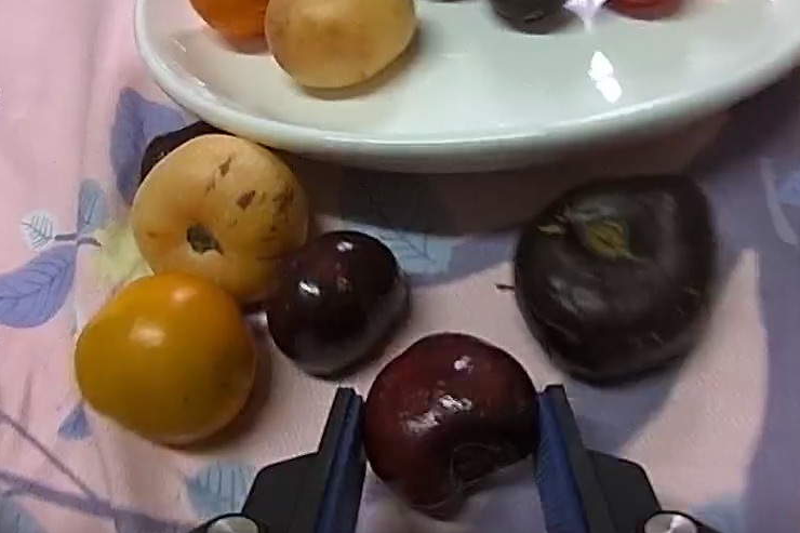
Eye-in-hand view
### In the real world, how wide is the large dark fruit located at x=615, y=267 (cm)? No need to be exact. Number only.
4

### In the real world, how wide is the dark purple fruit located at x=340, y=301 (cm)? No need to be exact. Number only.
3

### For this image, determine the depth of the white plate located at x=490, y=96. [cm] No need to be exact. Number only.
19

